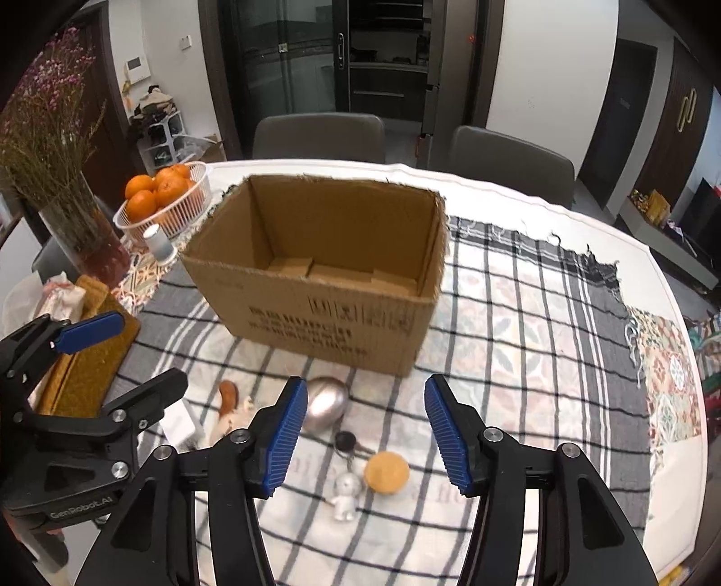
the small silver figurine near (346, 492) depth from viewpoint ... 8.5 in
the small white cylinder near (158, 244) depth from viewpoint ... 15.2 in
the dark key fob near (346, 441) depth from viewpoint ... 10.2 in
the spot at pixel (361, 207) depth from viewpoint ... 11.7 in
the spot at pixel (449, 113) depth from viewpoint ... 48.3 in
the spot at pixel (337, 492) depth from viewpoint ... 8.6 in
